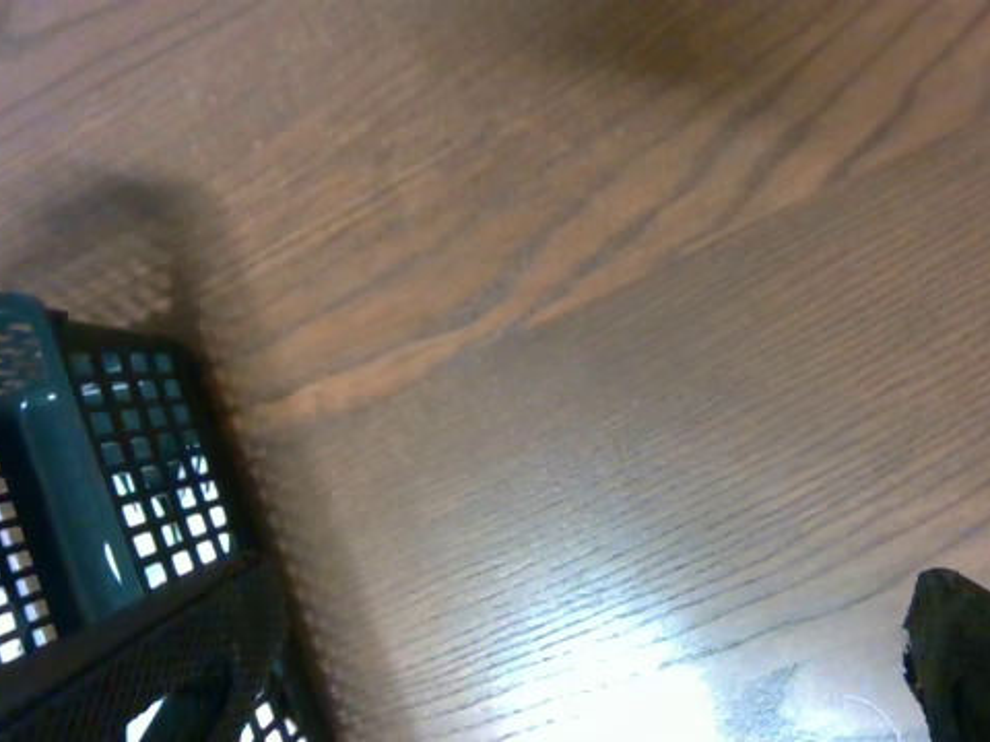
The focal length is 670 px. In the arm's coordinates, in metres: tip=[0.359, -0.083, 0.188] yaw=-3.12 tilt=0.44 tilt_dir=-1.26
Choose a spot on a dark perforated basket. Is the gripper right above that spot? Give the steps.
Dark perforated basket: at (81, 384)
Where the gripper would land: (652, 444)
Offset right in the image ≈ -0.209 m
Offset up in the image ≈ 0.027 m
Image right, in the arm's axes = (cos(yaw), sin(yaw)) = (cos(-3.12), sin(-3.12)) = (-1.000, -0.022)
Image up, in the arm's axes = (-sin(yaw), cos(yaw)) = (0.022, -1.000)
Move = offset right × image right + offset up × image up = -0.209 × (-1.000, -0.022) + 0.027 × (0.022, -1.000) = (0.210, -0.022) m
Target = tip + move = (0.359, -0.083) + (0.210, -0.022) = (0.569, -0.105) m
Distance to move = √(0.210² + (-0.022)²) = 0.211 m
Lined up (within 0.02 m)? 0.211 ≥ 0.02, so no
